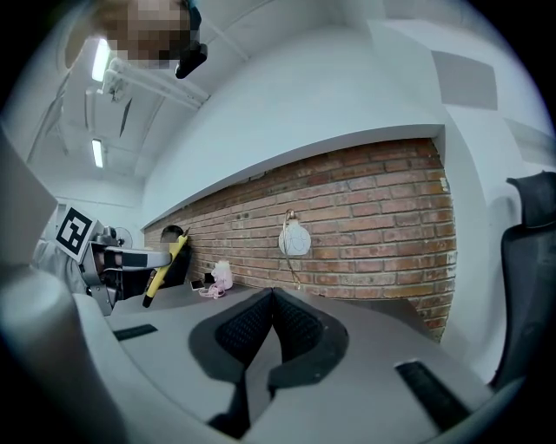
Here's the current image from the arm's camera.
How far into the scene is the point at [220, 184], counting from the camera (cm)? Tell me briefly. Measured from the camera, the point at [220, 184] is 80.8 cm away.
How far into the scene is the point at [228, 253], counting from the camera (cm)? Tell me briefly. Measured from the camera, the point at [228, 253] is 86.5 cm away.
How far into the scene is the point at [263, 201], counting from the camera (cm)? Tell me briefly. Measured from the camera, the point at [263, 201] is 74.8 cm away.
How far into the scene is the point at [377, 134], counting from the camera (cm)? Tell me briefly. Measured from the camera, the point at [377, 134] is 38.0 cm away.
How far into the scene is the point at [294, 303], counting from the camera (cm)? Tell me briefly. Measured from the camera, the point at [294, 303] is 8.4 cm away.
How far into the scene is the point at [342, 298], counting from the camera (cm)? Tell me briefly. Measured from the camera, the point at [342, 298] is 49.5 cm away.
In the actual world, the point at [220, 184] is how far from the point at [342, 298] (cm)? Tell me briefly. distance from the point at [220, 184] to the point at [342, 298] is roughly 93.9 cm
